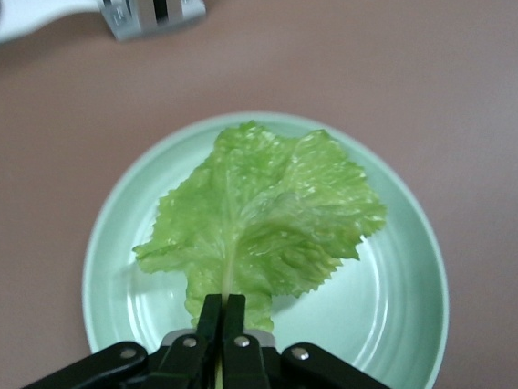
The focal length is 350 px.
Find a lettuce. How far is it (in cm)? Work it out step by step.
Pixel: (264, 219)
Edge pixels: (187, 290), (340, 147)
Apparent size = √((340 − 187)² + (290 − 147)²) = 209 px
Real size ≈ 10.9 cm
Depth = focal length × real size ÷ apparent size = 350 × 10.9 ÷ 209 = 18.3 cm
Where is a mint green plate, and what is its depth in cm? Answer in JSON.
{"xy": [378, 315], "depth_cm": 20.3}
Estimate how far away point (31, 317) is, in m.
0.194
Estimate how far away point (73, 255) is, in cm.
21.0
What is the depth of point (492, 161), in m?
0.268
